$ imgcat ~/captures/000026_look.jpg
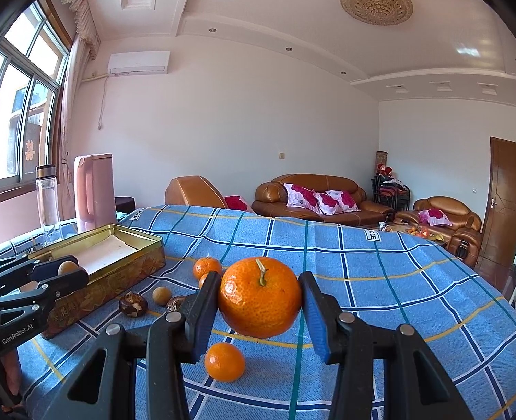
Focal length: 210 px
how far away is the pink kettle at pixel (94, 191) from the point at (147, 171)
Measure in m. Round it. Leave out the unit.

2.1

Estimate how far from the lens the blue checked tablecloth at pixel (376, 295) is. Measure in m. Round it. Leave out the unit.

0.3

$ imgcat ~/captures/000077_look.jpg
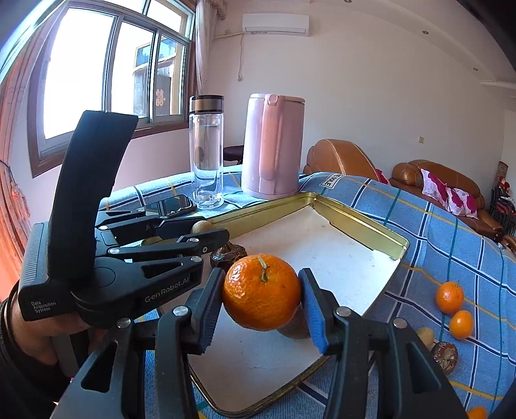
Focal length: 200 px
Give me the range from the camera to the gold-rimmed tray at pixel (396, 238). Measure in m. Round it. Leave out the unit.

0.2

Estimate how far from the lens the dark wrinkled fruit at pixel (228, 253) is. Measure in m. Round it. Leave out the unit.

0.2

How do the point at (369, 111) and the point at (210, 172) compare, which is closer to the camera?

point at (210, 172)

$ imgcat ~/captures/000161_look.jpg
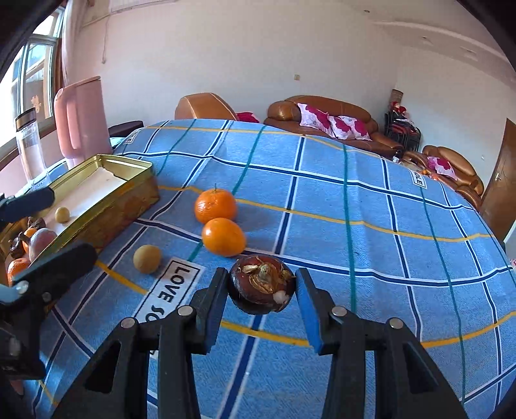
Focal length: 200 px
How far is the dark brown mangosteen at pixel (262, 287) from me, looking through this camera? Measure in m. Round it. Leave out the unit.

0.1

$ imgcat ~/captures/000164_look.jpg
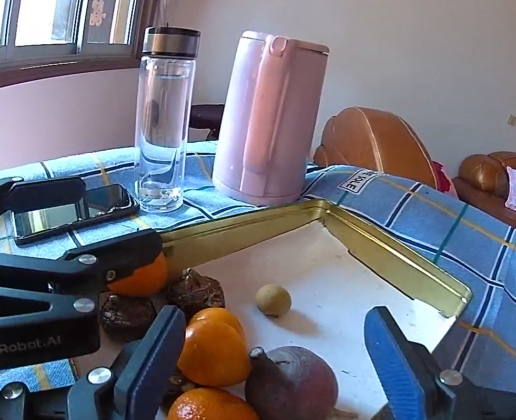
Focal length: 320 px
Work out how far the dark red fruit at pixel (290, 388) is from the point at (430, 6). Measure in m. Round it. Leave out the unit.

2.7

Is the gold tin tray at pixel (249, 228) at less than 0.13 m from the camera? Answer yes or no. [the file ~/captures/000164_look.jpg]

no

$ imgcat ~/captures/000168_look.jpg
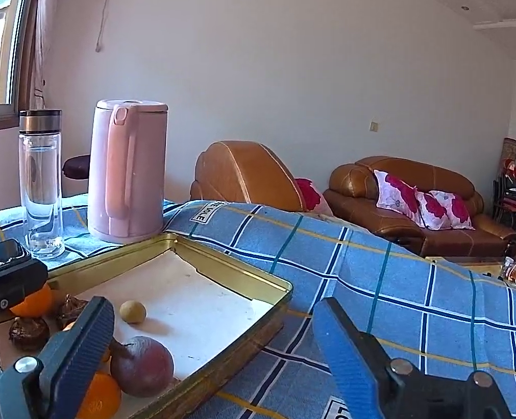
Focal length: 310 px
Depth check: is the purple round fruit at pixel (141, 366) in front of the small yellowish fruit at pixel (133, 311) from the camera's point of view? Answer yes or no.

yes

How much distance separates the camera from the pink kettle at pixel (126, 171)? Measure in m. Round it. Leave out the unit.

0.4

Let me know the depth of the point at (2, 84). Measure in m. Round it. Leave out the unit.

1.5

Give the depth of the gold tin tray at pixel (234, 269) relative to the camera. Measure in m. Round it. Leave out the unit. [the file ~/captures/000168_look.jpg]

0.4

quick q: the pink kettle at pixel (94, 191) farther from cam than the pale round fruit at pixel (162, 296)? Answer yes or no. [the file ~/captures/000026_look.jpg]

yes

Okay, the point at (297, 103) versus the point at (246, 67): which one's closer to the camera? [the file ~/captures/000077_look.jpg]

point at (297, 103)

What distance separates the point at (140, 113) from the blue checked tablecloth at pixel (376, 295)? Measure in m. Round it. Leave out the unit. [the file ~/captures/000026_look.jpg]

2.8

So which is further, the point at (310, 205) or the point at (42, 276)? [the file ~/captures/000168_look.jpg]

point at (310, 205)

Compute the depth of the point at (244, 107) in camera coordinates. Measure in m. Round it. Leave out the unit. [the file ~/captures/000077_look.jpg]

2.2

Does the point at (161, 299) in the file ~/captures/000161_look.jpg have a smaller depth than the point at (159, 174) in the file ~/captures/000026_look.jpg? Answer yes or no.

yes

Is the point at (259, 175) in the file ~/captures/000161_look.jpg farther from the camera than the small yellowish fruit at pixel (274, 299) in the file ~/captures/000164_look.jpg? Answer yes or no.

yes

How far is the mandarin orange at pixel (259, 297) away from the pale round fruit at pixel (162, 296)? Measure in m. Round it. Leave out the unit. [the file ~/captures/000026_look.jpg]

0.2

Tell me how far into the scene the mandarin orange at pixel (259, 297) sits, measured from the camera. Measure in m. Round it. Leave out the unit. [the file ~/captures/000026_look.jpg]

0.1

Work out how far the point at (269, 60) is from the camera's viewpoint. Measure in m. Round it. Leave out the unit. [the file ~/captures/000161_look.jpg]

1.9

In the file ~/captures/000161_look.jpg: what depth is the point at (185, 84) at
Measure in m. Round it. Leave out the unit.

1.8

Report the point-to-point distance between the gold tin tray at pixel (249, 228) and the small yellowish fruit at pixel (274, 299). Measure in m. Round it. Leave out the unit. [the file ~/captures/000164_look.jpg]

0.1

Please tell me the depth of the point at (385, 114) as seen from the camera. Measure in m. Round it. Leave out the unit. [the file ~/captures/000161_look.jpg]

2.9

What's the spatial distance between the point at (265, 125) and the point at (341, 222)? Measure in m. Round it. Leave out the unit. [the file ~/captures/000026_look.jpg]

1.7

